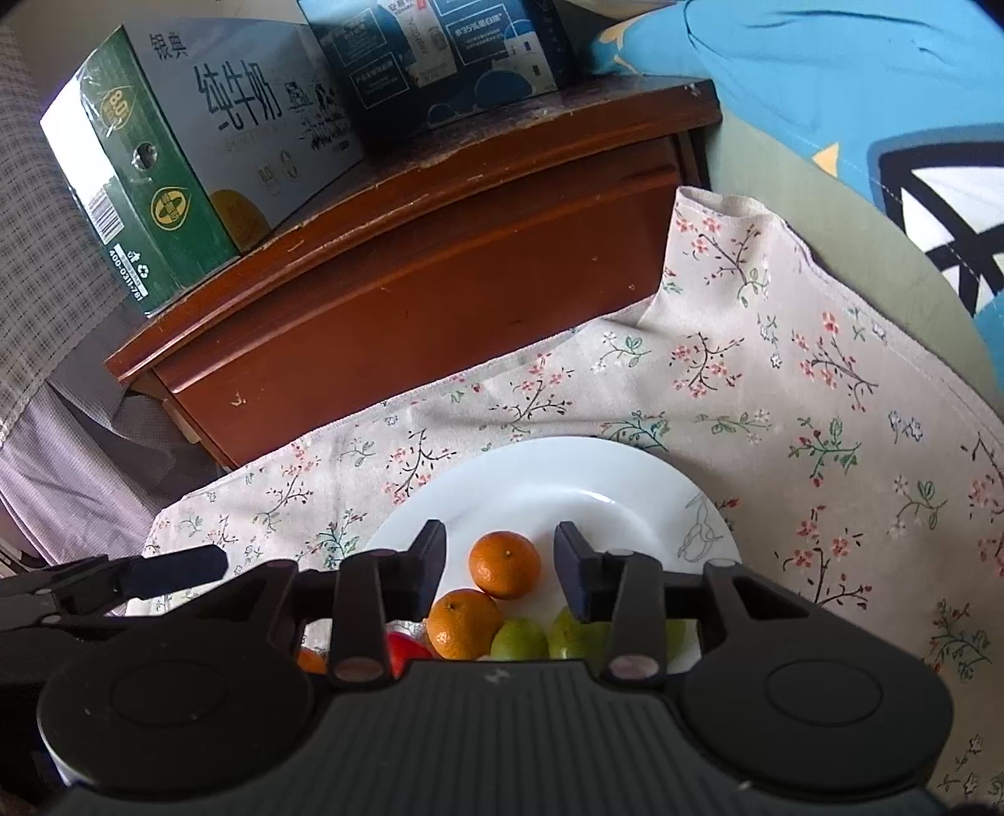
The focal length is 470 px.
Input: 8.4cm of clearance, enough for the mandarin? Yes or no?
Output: yes
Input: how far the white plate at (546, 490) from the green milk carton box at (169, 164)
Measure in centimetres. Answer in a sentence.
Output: In the real scene, the white plate and the green milk carton box at (169, 164) are separated by 30.8cm, point to point.
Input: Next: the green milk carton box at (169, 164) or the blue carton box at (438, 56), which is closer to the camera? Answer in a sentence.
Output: Of the green milk carton box at (169, 164) and the blue carton box at (438, 56), nearest the camera position is the green milk carton box.
